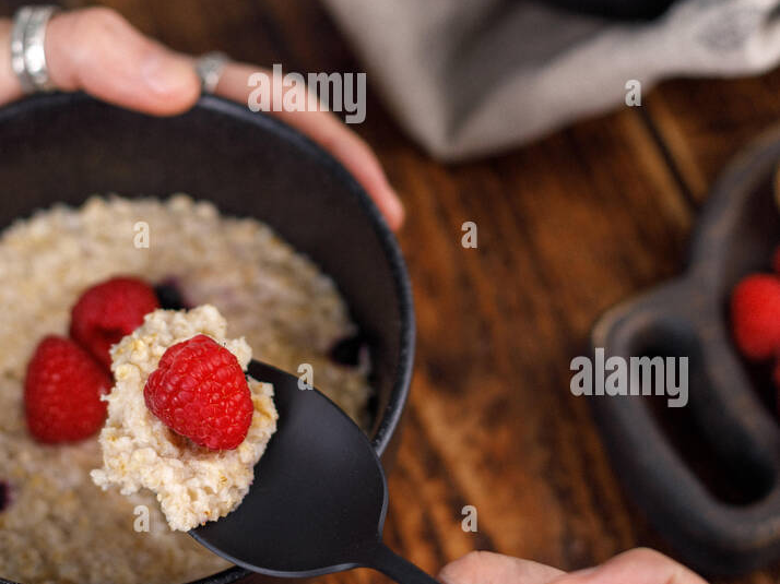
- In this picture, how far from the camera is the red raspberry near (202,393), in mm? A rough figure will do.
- 474 mm
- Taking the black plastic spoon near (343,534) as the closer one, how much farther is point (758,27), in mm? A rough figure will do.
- 120 mm
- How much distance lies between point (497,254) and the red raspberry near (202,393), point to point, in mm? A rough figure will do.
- 186 mm
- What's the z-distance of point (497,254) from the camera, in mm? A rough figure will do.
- 639 mm
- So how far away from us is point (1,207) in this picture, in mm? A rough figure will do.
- 574 mm
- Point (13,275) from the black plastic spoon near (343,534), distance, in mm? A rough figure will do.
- 138 mm
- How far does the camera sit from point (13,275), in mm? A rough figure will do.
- 574 mm
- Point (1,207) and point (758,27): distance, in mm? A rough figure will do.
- 224 mm
